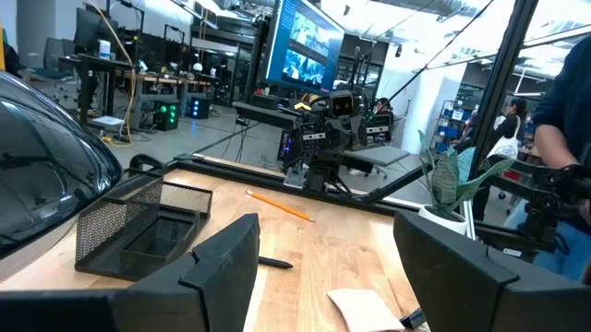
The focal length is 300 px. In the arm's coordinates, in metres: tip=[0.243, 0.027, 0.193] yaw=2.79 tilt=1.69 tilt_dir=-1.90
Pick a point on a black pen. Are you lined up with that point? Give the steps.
Black pen: at (270, 262)
Where the gripper would land, going straight down: below the image
Error right in the image ≈ -0.012 m
Error up in the image ≈ 0.294 m
Image right, in the arm's axes = (cos(yaw), sin(yaw)) = (cos(2.79), sin(2.79)) = (-0.939, 0.344)
Image up, in the arm's axes = (-sin(yaw), cos(yaw)) = (-0.344, -0.939)
Move = error right * image right + error up * image up = -0.012 * (-0.939, 0.344) + 0.294 * (-0.344, -0.939) = (-0.090, -0.280) m
New position = tip + move = (0.243, 0.027) + (-0.090, -0.280) = (0.153, -0.253) m
Length of the move = sqrt((-0.090)^2 + (-0.280)^2) = 0.294 m
Lined up (within 0.02 m)? 0.294 >= 0.02, so no
